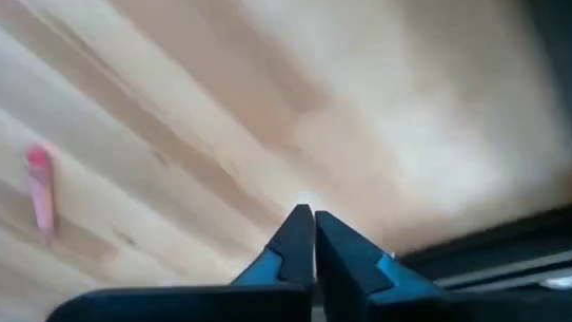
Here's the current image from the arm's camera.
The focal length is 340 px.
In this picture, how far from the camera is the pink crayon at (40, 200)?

20.1 cm

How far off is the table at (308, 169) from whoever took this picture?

15.0 cm

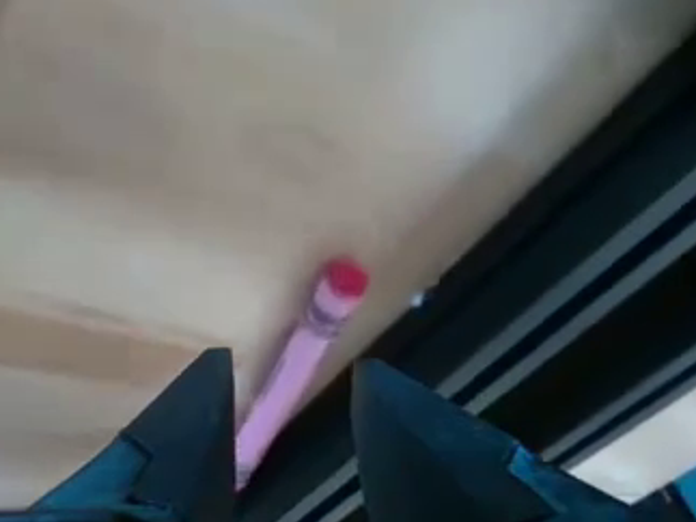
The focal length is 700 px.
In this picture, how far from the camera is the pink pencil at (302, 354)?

15.3 cm

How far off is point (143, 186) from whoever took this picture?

11.6 cm

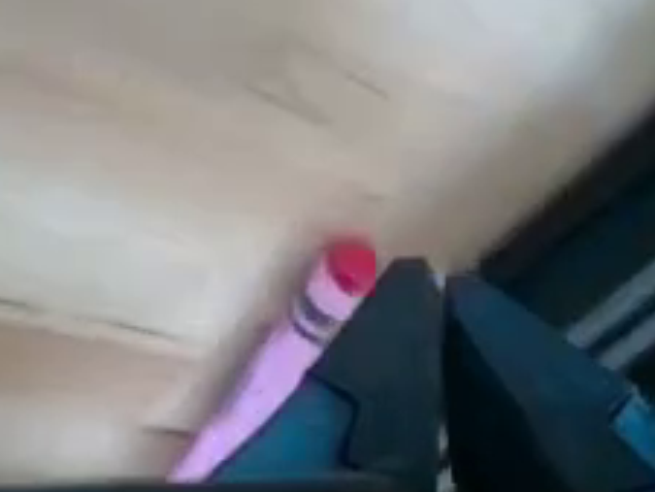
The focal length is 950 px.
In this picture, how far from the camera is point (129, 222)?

12.4 cm

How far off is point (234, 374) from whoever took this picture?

15.9 cm

